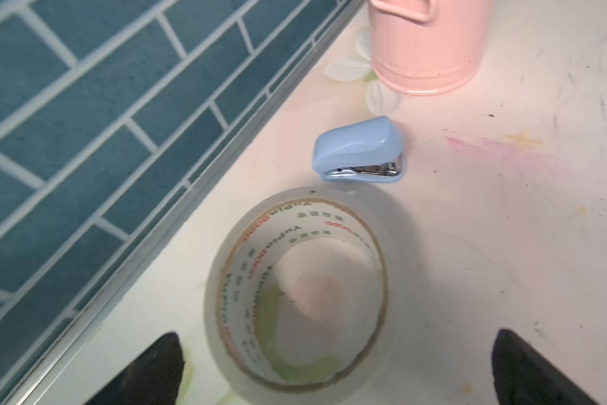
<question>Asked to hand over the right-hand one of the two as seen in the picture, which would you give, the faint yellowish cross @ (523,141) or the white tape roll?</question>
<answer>the faint yellowish cross</answer>
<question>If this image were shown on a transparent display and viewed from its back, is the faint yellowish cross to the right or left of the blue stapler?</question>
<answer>left</answer>
